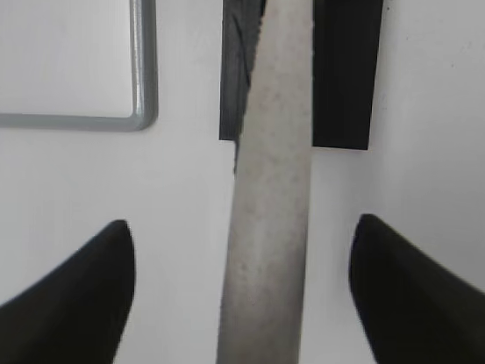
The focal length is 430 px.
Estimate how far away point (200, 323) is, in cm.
25.6
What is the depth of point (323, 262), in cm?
23.8
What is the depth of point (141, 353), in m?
0.266
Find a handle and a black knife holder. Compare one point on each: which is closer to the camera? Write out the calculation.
Handle: pixel (273, 145), depth ~ 9.1 cm
Black knife holder: pixel (347, 57), depth ~ 21.1 cm
Compare the depths: 9.1 < 21.1
Closer to the camera: handle
